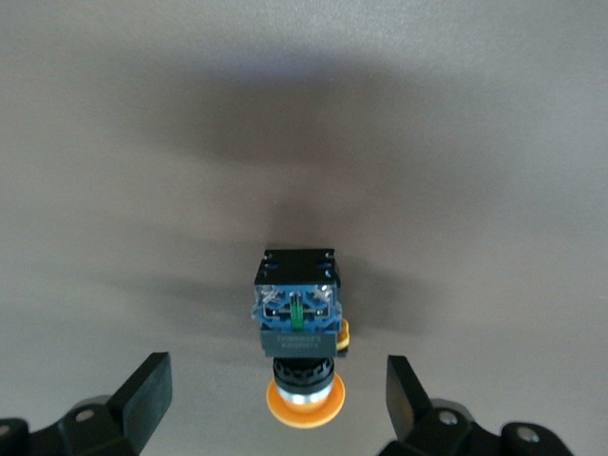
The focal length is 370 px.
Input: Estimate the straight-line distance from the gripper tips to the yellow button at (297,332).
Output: Around 22mm, I'd say.
